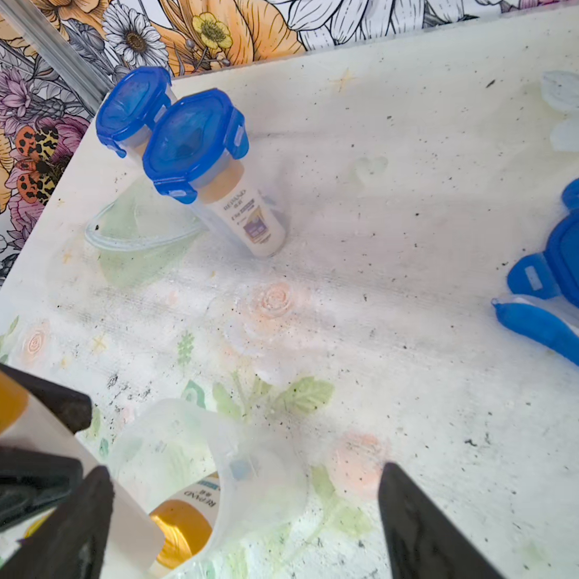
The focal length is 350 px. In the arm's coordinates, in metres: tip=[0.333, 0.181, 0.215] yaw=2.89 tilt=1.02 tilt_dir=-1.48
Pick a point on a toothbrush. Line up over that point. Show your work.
Toothbrush: pixel (527, 319)
Spot straight below the gripper: (381, 476)
Offset right in the picture ≈ 0.112 m
Offset up in the picture ≈ 0.091 m
Picture right, in the arm's axes = (cos(yaw), sin(yaw)) = (cos(2.89), sin(2.89)) = (-0.969, 0.249)
Picture up, in the arm's axes = (-sin(yaw), cos(yaw)) = (-0.249, -0.969)
Move = offset right × picture right + offset up × picture up = 0.112 × (-0.969, 0.249) + 0.091 × (-0.249, -0.969) = (-0.131, -0.060) m
Target = tip + move = (0.333, 0.181) + (-0.131, -0.060) = (0.202, 0.121) m
Distance to move = √((-0.131)² + (-0.060)²) = 0.144 m
Already lined up (within 0.02 m)? 0.144 ≥ 0.02, so no
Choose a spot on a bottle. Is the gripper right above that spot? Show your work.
Bottle: pixel (197, 167)
Spot straight below the gripper: (381, 476)
Offset right in the picture ≈ -0.076 m
Offset up in the picture ≈ 0.188 m
Picture right, in the arm's axes = (cos(yaw), sin(yaw)) = (cos(2.89), sin(2.89)) = (-0.969, 0.249)
Picture up, in the arm's axes = (-sin(yaw), cos(yaw)) = (-0.249, -0.969)
Move = offset right × picture right + offset up × picture up = -0.076 × (-0.969, 0.249) + 0.188 × (-0.249, -0.969) = (0.027, -0.201) m
Target = tip + move = (0.333, 0.181) + (0.027, -0.201) = (0.360, -0.020) m
Distance to move = √(0.027² + (-0.201)²) = 0.203 m
Lined up (within 0.02 m)? 0.203 ≥ 0.02, so no
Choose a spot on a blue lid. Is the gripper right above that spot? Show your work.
Blue lid: pixel (131, 108)
Spot straight below the gripper: (381, 476)
Offset right in the picture ≈ -0.157 m
Offset up in the picture ≈ 0.289 m
Picture right, in the arm's axes = (cos(yaw), sin(yaw)) = (cos(2.89), sin(2.89)) = (-0.969, 0.249)
Picture up, in the arm's axes = (-sin(yaw), cos(yaw)) = (-0.249, -0.969)
Move = offset right × picture right + offset up × picture up = -0.157 × (-0.969, 0.249) + 0.289 × (-0.249, -0.969) = (0.080, -0.319) m
Target = tip + move = (0.333, 0.181) + (0.080, -0.319) = (0.413, -0.138) m
Distance to move = √(0.080² + (-0.319)²) = 0.329 m
Lined up (within 0.02 m)? 0.329 ≥ 0.02, so no
